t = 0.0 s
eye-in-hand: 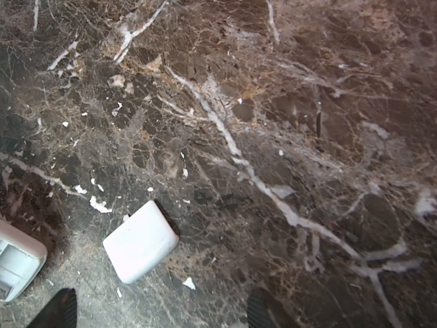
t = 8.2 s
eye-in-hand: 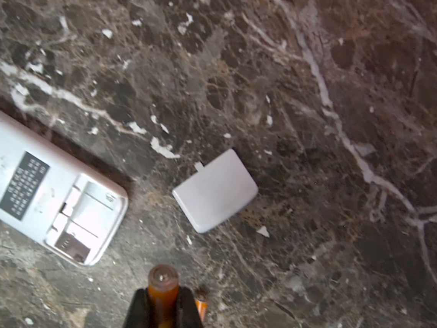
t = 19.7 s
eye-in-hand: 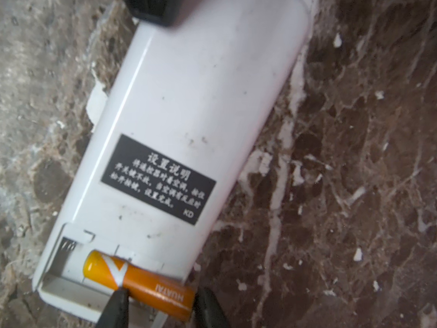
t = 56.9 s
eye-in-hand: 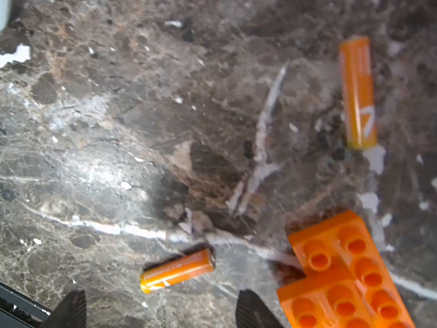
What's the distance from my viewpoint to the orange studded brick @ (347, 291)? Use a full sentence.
Measured from the camera, the orange studded brick @ (347, 291) is 12.6 cm away.
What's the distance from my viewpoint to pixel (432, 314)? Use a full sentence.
Relative to the camera, pixel (432, 314) sits at a depth of 15.0 cm.
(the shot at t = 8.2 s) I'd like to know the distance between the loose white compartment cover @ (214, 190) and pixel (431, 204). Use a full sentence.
The direct distance between the loose white compartment cover @ (214, 190) and pixel (431, 204) works out to 14.7 cm.
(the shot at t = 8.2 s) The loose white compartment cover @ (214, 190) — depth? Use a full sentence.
The estimated depth of the loose white compartment cover @ (214, 190) from the camera is 17.3 cm.
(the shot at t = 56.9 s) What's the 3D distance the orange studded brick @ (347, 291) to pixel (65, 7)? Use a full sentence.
As the crow flies, the orange studded brick @ (347, 291) to pixel (65, 7) is 18.3 cm.
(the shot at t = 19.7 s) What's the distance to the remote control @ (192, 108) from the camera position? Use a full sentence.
The range from the camera to the remote control @ (192, 108) is 8.8 cm.
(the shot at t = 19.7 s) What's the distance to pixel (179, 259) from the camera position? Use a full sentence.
Along the camera's viewing axis, pixel (179, 259) is 9.4 cm out.
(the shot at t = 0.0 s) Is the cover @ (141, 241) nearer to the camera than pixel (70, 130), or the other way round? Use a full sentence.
Of pixel (70, 130) and the cover @ (141, 241), the lower depth value goes to the cover @ (141, 241).
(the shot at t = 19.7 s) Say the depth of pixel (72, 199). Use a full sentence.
From where the picture was taken, pixel (72, 199) is about 7.9 cm away.
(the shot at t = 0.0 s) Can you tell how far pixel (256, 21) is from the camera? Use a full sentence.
The distance from the camera to pixel (256, 21) comes out to 21.5 cm.
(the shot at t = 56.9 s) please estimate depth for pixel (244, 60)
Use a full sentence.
The camera depth at pixel (244, 60) is 12.6 cm.
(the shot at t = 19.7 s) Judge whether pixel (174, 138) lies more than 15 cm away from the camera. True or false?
false
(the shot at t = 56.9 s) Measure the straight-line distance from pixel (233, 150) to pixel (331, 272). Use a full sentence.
The distance from pixel (233, 150) to pixel (331, 272) is 6.7 cm.
